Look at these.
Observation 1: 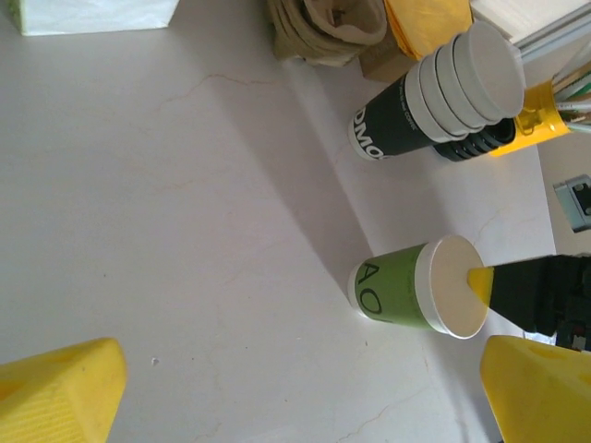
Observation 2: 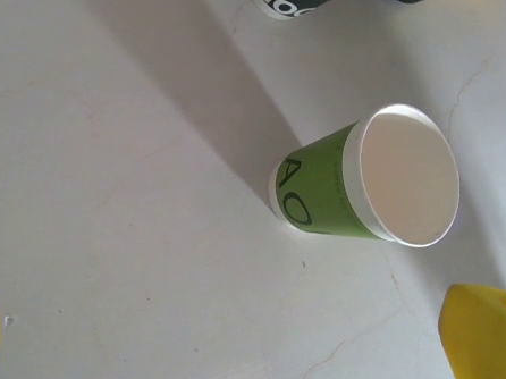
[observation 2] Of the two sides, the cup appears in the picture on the right.
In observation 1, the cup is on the right.
